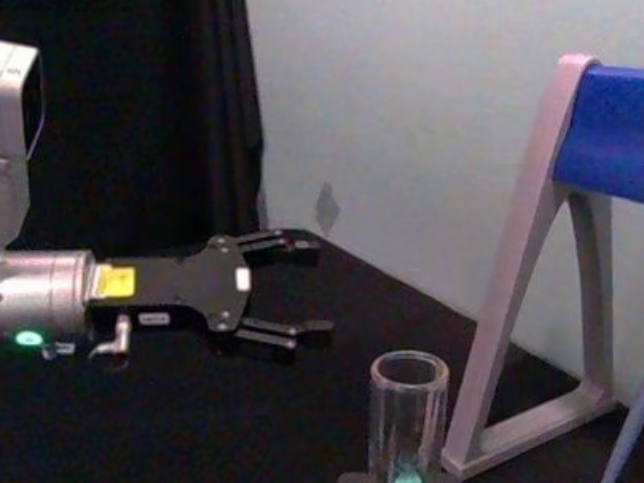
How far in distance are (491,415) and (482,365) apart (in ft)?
0.35

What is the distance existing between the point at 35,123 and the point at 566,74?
0.29 meters

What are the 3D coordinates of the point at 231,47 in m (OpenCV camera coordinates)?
(-0.132, -0.289, 0.979)

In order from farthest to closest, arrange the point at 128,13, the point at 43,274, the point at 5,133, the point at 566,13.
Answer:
the point at 128,13, the point at 566,13, the point at 43,274, the point at 5,133

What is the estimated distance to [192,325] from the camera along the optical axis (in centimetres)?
40.1

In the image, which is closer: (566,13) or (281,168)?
(566,13)

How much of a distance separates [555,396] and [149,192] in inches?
28.17

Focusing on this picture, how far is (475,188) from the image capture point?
2.032ft

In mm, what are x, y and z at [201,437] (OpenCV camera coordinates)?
(-89, 146, 463)

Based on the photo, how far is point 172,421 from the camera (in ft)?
1.59

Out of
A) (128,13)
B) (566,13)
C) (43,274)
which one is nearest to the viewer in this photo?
(43,274)

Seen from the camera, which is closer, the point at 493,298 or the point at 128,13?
the point at 493,298

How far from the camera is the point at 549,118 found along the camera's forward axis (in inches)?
14.54

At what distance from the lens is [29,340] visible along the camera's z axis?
1.271ft

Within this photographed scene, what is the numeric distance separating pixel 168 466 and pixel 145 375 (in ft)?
0.43

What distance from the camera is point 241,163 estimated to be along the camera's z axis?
3.362 feet

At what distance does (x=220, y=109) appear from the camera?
3.259ft

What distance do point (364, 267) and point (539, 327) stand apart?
275 millimetres

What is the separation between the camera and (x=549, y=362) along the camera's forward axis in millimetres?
558

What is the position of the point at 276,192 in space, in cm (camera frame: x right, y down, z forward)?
(-7.0, -7.7, 101.9)

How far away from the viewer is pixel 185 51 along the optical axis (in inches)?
39.03

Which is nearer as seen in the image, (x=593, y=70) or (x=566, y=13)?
(x=593, y=70)

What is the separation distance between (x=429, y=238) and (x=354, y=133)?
0.18 metres
